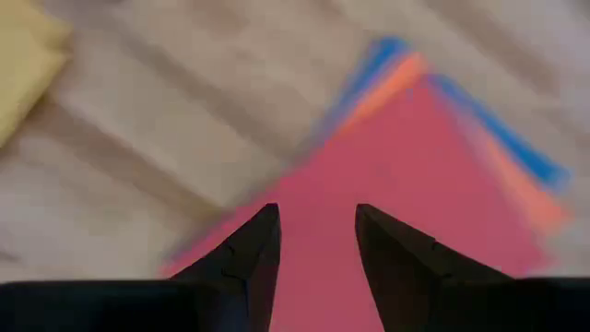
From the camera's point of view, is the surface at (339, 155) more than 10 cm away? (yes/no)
Yes
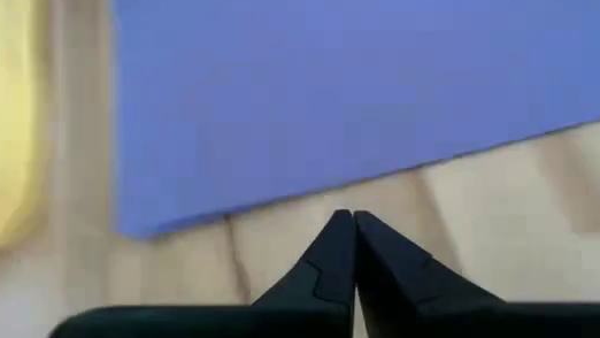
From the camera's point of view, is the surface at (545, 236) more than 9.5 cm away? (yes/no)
Yes
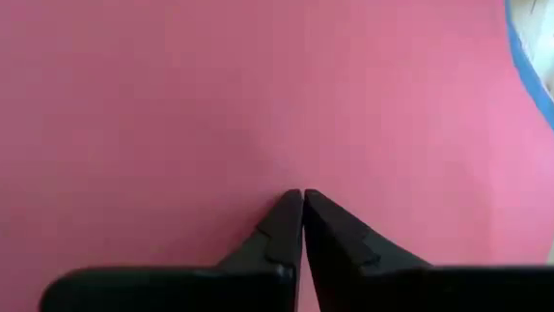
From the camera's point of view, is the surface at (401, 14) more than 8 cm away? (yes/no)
Yes
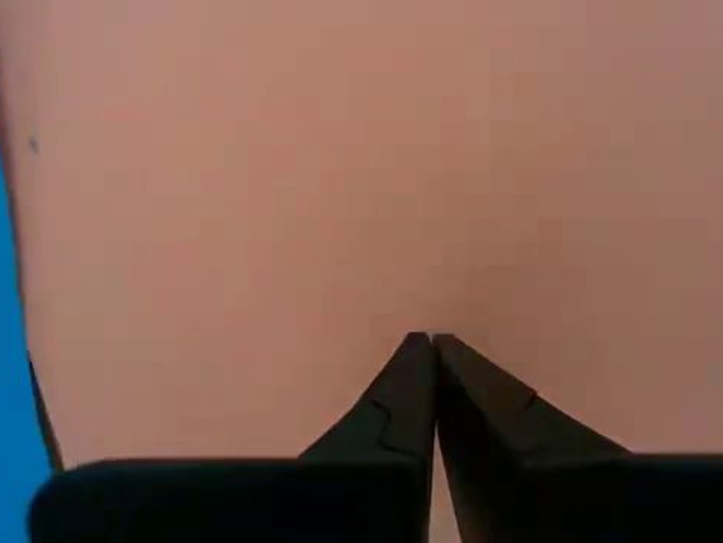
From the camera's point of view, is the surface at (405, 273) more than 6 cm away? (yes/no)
Yes
